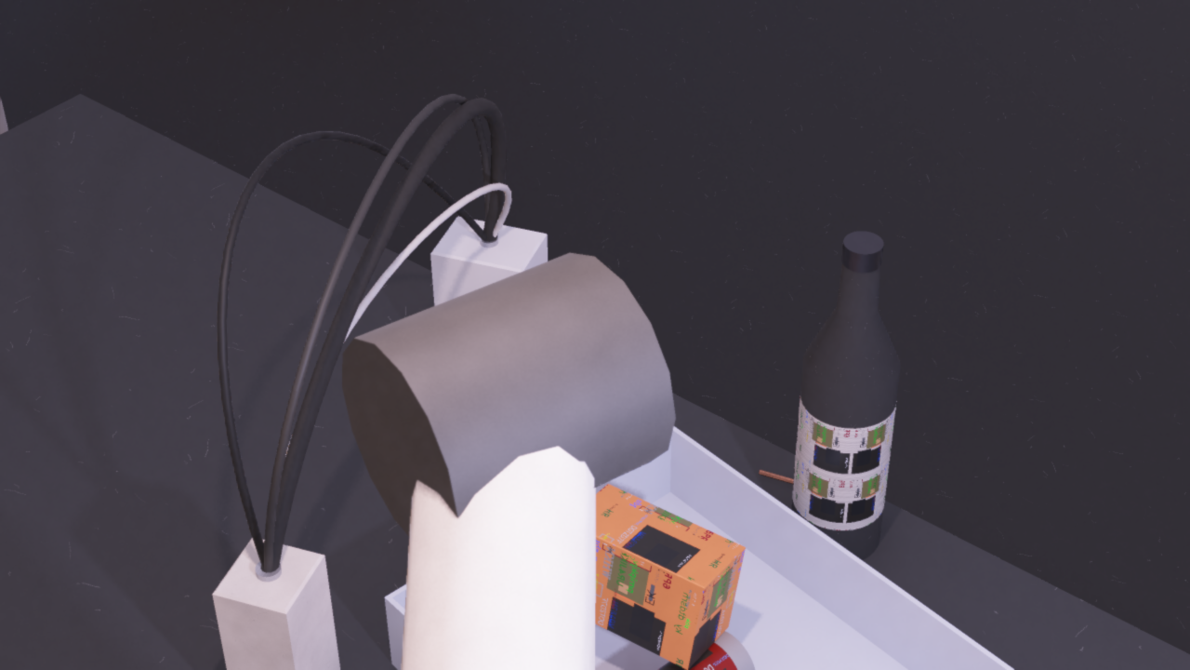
Note to self: check how much farther the point at 922,362 is from the camera than the point at 467,232.
(A) 1.22 meters (B) 2.48 meters
A
Note to self: check how much farther the point at 694,448 is from the camera than the point at 568,615.
(A) 0.86 meters (B) 0.46 meters (C) 0.25 meters (D) 1.58 meters
A
Note to self: check how much farther the bottle located at 848,408 is from the camera than the point at 516,314.
(A) 0.43 meters (B) 0.72 meters
B
Note to self: check how much farther the point at 706,175 is from the camera than the point at 95,510.
(A) 0.17 meters (B) 1.72 meters (C) 0.79 meters (D) 0.36 meters
B
